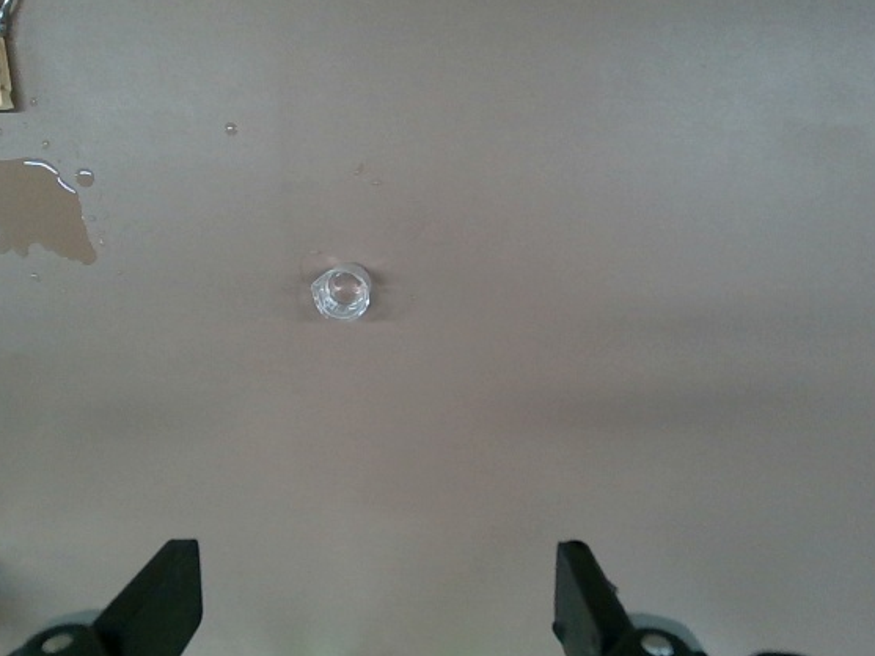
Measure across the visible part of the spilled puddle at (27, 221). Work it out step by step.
Physical span ≈ 9.2 cm
Endpoints: (23, 255), (37, 160)
Span in the image = √((37 − 23)² + (255 − 160)²) = 96 px
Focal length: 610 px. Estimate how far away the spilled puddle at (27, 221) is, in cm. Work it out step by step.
Depth = focal length × physical span ÷ span in the image = 610 × 9.2 ÷ 96 = 58.5 cm
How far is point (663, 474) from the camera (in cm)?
65.0
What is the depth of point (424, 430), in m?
0.635
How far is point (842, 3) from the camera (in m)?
0.536
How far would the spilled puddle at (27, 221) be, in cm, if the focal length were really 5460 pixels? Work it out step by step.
Depth = focal length × physical span ÷ span in the image = 5460 × 9.2 ÷ 96 = 523.2 cm
